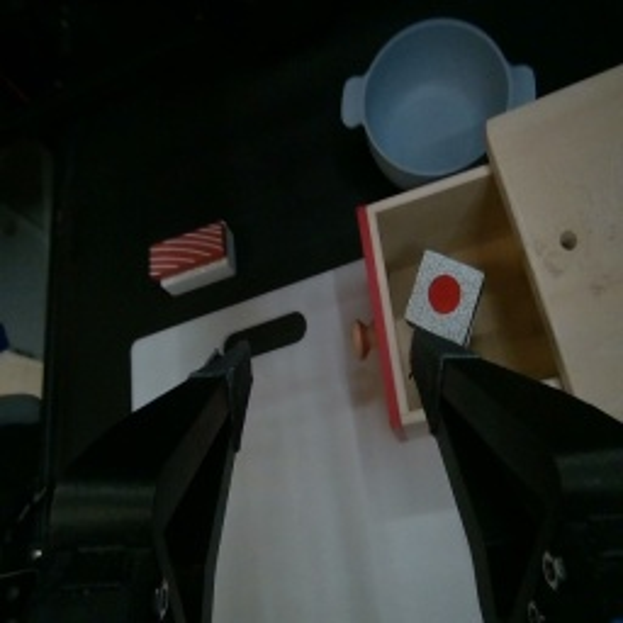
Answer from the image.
In this photo, of the wooden box and the blue-grey bowl, the one closer to the camera is the wooden box.
Between the toy sushi and the white board, the one lying at greater depth is the white board.
The estimated length of the salmon toy is 8.8 cm.
Measured in 3D, the distance from the white board at (268, 475) to the toy sushi at (441, 290) is 19.1 cm.
In camera coordinates, the salmon toy has a depth of 38.6 cm.
